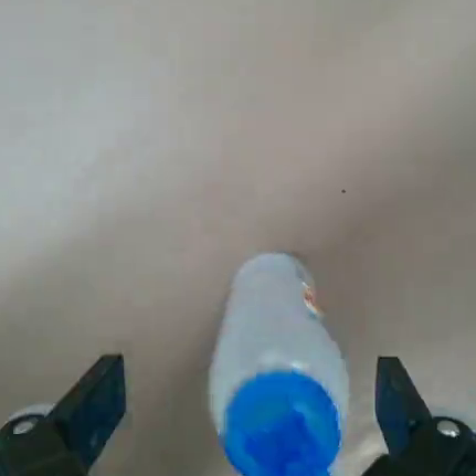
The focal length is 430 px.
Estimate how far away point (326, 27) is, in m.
0.435
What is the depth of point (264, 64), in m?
0.436
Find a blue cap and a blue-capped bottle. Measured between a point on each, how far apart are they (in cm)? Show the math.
Blue cap: at (279, 437), depth ≈ 18.6 cm
Blue-capped bottle: at (279, 383), depth ≈ 20.4 cm
Gap in the image plane ≈ 1.7 cm
Depth gap = 20.4 − 18.6 = 1.8 cm
Distance = √(gap in the image plane² + depth gap²) = √(1.7² + 1.8²) = 2.5 cm
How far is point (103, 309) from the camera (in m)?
0.454
